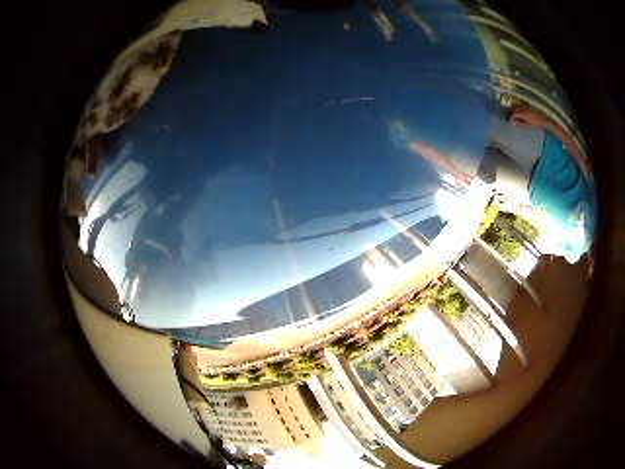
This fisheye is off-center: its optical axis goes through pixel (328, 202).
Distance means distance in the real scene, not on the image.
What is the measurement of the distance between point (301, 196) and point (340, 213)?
4.8 cm

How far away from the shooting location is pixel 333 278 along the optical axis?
0.22 m

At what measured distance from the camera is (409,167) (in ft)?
0.52

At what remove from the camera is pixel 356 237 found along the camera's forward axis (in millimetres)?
185

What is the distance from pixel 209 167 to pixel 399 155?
6.77 inches

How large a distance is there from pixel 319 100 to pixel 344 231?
132mm

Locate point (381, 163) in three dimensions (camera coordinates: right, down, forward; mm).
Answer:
(56, -54, 137)

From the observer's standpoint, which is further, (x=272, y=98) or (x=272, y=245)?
(x=272, y=245)

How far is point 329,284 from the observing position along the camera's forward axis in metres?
0.23

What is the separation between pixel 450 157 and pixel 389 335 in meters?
6.27

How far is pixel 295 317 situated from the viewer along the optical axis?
9.95 inches

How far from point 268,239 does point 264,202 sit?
0.04 meters

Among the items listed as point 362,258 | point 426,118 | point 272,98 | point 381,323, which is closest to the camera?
point 272,98

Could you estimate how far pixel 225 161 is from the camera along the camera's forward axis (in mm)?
82

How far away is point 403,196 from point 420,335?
7.45 meters

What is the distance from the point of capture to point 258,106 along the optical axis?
0.07m

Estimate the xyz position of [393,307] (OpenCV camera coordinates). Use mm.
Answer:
(2250, 2994, 4137)

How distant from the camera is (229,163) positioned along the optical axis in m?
0.08

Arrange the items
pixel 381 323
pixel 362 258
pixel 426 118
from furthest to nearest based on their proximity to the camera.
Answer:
1. pixel 381 323
2. pixel 362 258
3. pixel 426 118

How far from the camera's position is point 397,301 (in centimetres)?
401.6

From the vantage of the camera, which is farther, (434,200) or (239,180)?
(434,200)

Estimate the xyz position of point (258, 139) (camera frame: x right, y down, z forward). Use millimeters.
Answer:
(-44, -51, 84)

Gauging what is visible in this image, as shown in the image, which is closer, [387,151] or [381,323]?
[387,151]
